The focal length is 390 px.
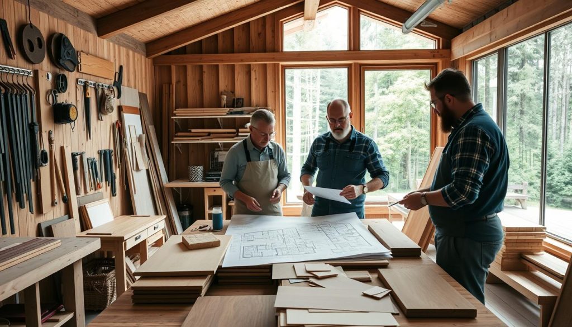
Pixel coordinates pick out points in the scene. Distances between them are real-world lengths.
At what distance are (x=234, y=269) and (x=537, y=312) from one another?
10.4 feet

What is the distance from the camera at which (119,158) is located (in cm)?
445

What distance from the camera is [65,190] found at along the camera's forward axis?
348 cm

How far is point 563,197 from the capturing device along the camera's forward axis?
3662 mm

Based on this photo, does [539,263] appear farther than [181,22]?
No

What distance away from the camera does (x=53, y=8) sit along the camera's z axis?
3.46 meters

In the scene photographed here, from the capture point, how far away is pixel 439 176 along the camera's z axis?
1964mm

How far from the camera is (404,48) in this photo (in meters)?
5.80

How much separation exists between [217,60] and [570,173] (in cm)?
444

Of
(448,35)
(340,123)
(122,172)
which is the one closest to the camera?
(340,123)

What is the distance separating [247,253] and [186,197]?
14.2ft

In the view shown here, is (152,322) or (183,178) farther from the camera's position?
(183,178)

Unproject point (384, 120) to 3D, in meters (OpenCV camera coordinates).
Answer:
(1.47, -0.64, 5.88)

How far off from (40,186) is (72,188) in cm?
38

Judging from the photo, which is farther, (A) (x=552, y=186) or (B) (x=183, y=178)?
(B) (x=183, y=178)

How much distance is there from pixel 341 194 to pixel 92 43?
3197mm

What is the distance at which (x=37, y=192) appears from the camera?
10.4 feet

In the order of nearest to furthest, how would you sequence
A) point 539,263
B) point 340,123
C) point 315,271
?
point 315,271 < point 340,123 < point 539,263

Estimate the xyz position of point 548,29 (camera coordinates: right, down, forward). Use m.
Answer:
(2.52, -1.29, 3.77)

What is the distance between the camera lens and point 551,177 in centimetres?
381

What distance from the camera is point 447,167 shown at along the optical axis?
192 cm

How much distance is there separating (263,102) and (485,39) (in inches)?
117

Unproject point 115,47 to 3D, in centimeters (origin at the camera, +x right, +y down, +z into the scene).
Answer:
(-198, -134, 455)
